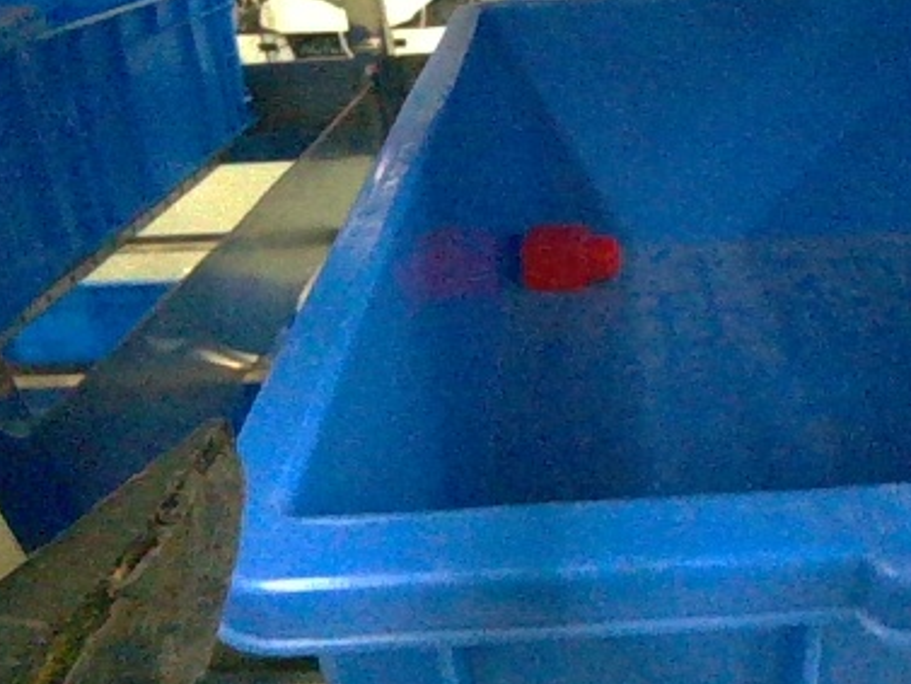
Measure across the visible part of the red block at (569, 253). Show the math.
Actual size ≈ 4.2 cm
Endpoints: (567, 225), (572, 290)
Size in the image = √((572 − 567)² + (290 − 225)²) = 65 px
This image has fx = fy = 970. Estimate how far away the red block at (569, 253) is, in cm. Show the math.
Distance = focal length × actual size ÷ size in the image = 970 × 4.2 ÷ 65 = 62.7 cm
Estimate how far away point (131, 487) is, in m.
0.083
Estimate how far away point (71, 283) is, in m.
0.696
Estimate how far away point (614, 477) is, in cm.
46.0
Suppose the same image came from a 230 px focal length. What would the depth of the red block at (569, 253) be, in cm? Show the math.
Distance = focal length × actual size ÷ size in the image = 230 × 4.2 ÷ 65 = 14.9 cm
